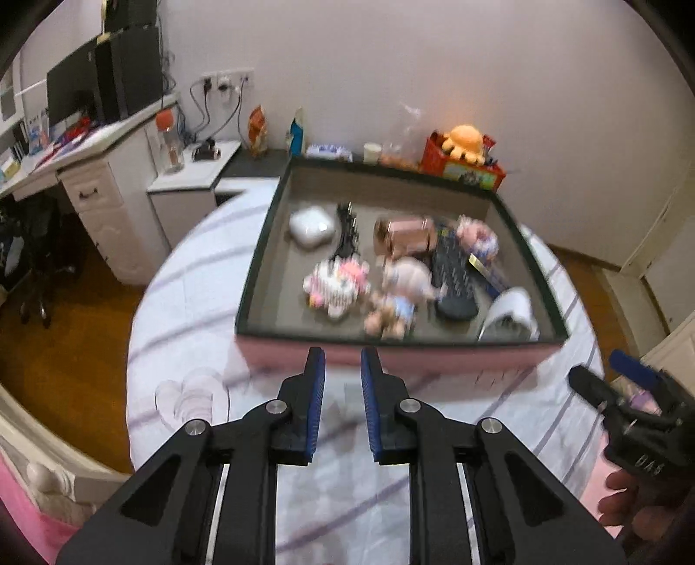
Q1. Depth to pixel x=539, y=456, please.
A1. 0.154 m from the camera.

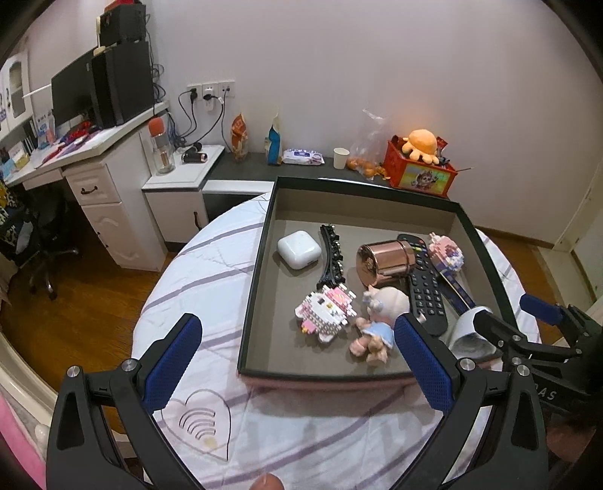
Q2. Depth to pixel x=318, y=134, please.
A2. 1.039 m from the camera.

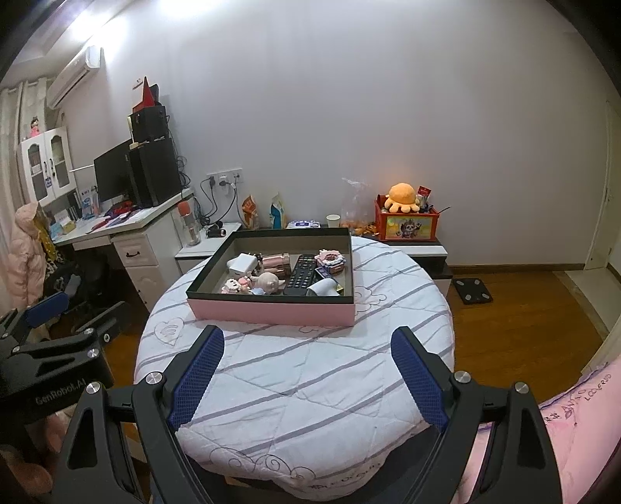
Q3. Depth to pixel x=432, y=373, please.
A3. 0.073 m from the camera.

